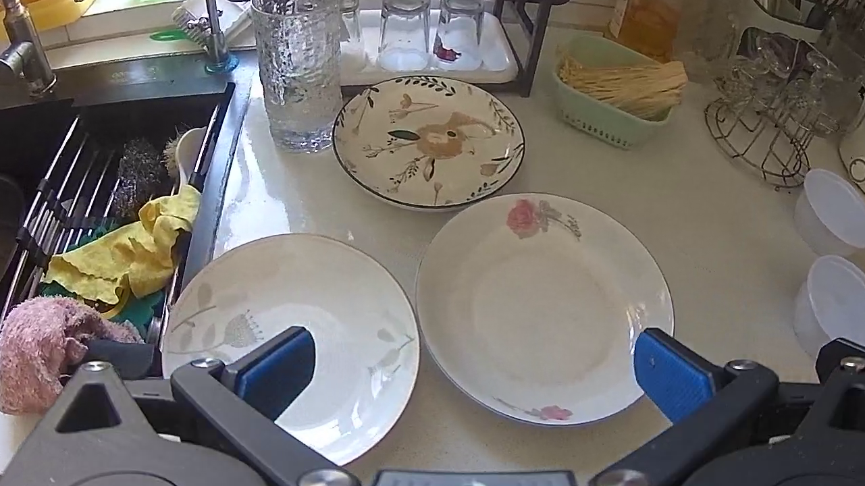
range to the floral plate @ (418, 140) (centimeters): 50
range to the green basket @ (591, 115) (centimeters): 51
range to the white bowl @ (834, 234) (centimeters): 45
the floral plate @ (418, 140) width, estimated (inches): 7
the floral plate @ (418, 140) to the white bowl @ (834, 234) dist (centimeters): 46
